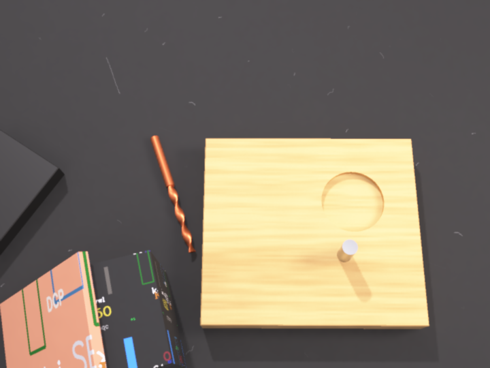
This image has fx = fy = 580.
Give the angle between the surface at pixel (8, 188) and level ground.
approximately 0°
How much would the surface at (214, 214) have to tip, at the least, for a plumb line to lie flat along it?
approximately 90°
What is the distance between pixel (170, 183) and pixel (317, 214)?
approximately 9.0 centimetres
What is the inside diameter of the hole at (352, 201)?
approximately 3.6 centimetres
